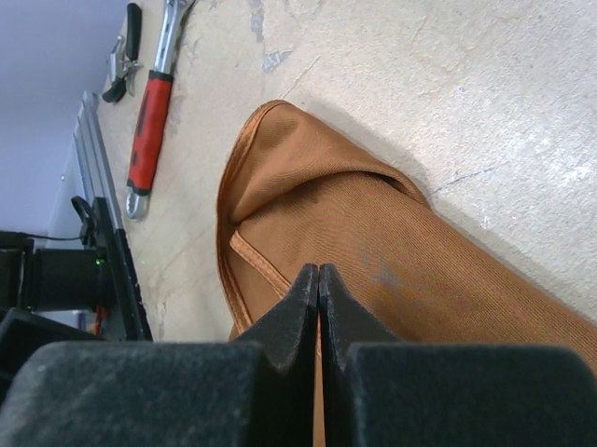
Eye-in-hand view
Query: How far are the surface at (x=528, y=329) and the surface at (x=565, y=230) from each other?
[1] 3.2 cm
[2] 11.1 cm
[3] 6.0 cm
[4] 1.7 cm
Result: [1]
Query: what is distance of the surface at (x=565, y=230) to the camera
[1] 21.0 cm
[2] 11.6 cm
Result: [2]
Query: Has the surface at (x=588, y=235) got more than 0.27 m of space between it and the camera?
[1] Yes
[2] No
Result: [2]
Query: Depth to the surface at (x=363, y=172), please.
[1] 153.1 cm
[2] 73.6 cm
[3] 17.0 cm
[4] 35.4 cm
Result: [3]
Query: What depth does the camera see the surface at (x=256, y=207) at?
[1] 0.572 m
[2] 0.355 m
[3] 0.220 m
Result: [3]
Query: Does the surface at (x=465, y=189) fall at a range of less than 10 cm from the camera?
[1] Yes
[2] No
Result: [2]
